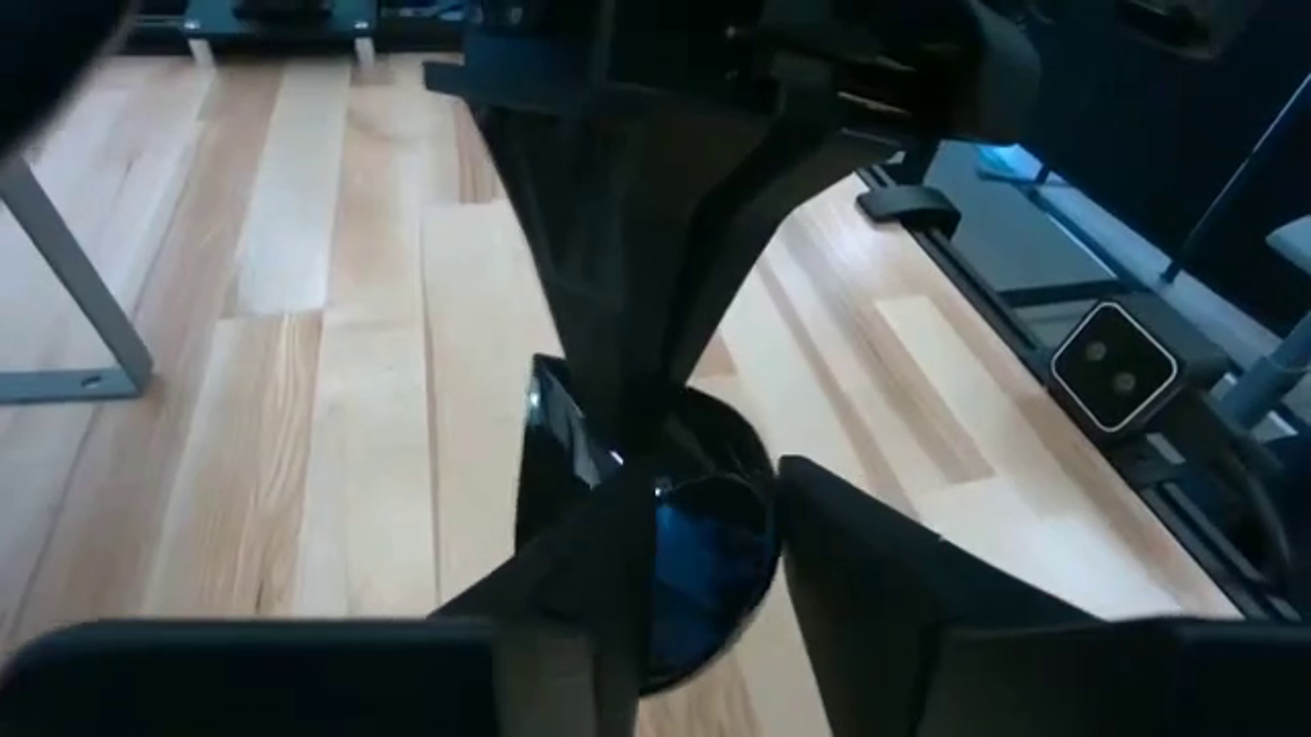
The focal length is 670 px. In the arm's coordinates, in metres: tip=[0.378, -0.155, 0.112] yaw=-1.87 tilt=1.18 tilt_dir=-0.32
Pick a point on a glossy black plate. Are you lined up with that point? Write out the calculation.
Glossy black plate: pixel (697, 543)
Spot straight below the gripper: (721, 490)
Error right in the picture ≈ -0.004 m
Error up in the picture ≈ -0.010 m
Picture right, in the arm's axes = (cos(yaw), sin(yaw)) = (cos(-1.87), sin(-1.87)) = (-0.295, -0.956)
Picture up, in the arm's axes = (-sin(yaw), cos(yaw)) = (0.956, -0.295)
Move = error right × picture right + error up × picture up = -0.004 × (-0.295, -0.956) + (-0.010) × (0.956, -0.295) = (-0.008, 0.007) m
New position = tip + move = (0.378, -0.155) + (-0.008, 0.007) = (0.370, -0.148) m
Length of the move = √((-0.008)² + 0.007²) = 0.011 m
Lined up (within 0.02 m)? 0.011 < 0.02, so yes
